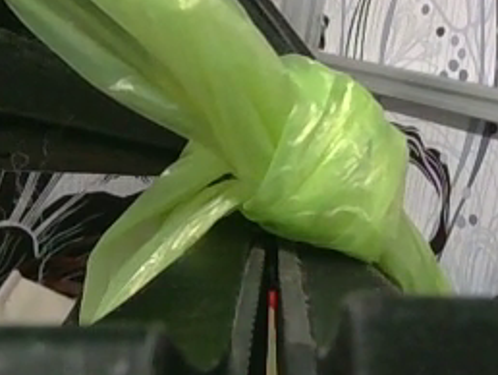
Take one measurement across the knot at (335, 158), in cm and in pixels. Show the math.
True size ≈ 2.3 cm
Edges: (310, 243), (358, 86)
Apparent size = √((358 - 310)² + (243 - 86)²) = 164 px
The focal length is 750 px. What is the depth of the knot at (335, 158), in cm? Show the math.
Distance = focal length · true size / apparent size = 750 · 2.3 / 164 = 10.5 cm
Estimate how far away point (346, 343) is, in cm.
3.4
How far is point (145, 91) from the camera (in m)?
0.10
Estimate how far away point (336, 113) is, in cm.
10.1
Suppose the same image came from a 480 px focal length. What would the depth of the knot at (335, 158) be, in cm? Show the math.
Distance = focal length · true size / apparent size = 480 · 2.3 / 164 = 6.7 cm
